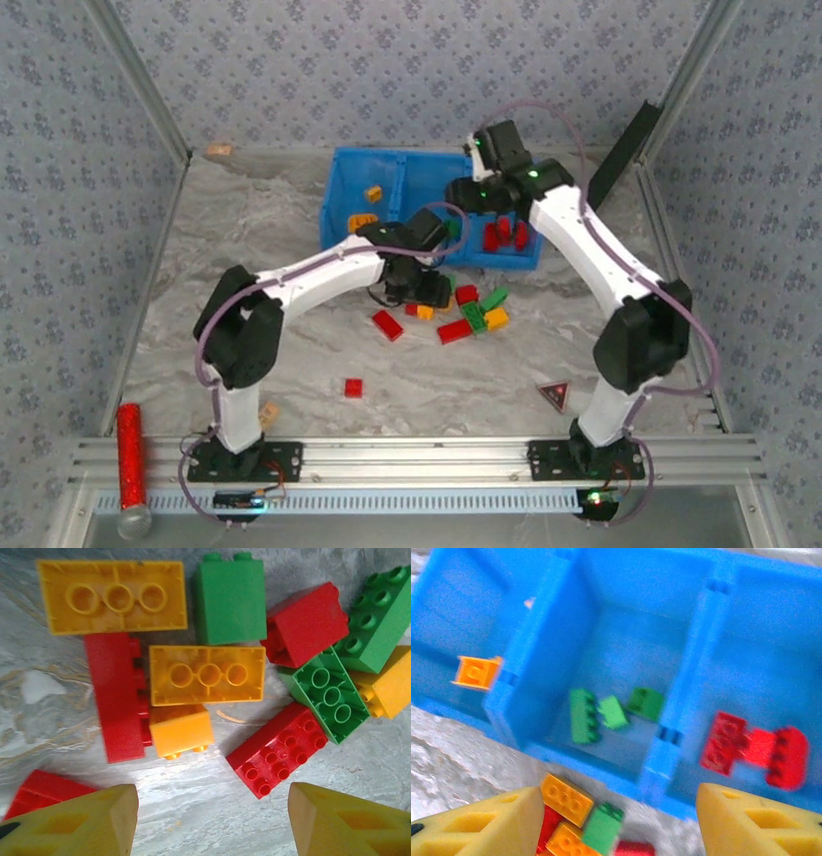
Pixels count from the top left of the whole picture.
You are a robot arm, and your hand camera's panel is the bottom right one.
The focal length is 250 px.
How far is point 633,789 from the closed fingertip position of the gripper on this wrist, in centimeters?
15.8

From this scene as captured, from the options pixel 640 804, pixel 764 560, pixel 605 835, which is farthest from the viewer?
pixel 640 804

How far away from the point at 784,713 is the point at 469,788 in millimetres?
405

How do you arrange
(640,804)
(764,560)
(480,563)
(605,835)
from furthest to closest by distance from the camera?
(480,563), (640,804), (605,835), (764,560)

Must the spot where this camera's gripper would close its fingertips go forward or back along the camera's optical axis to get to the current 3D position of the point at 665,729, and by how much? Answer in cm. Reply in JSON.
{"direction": "forward", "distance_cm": 10.5}

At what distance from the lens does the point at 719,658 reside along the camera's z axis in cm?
30.9

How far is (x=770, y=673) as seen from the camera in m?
0.297

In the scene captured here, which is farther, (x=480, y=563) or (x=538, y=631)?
(x=480, y=563)

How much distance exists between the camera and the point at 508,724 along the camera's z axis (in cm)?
23.4

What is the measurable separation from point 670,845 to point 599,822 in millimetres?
86

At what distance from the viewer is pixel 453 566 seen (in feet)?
0.952

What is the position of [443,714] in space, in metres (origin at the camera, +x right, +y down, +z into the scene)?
(-0.208, 0.015, 0.297)

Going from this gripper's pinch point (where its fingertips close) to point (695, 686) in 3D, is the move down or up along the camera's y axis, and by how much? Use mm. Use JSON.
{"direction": "up", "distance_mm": 48}

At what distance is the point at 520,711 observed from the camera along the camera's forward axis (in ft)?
0.800

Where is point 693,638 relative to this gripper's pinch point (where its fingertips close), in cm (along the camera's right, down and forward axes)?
(6.2, -8.8, 11.4)

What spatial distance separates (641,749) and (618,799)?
2.61 inches

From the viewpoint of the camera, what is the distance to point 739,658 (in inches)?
12.04

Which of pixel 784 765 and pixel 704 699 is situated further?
pixel 704 699

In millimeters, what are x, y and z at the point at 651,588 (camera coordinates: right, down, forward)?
(41, -137, 301)

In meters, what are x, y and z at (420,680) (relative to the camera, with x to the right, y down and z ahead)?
(-0.235, -0.025, 0.296)

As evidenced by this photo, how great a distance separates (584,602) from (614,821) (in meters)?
0.253

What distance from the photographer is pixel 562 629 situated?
0.889 ft

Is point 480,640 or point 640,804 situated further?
point 480,640

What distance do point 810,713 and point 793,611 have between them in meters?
0.115

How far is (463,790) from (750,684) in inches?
15.40

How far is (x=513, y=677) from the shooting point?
0.744ft

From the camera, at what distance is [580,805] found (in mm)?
282
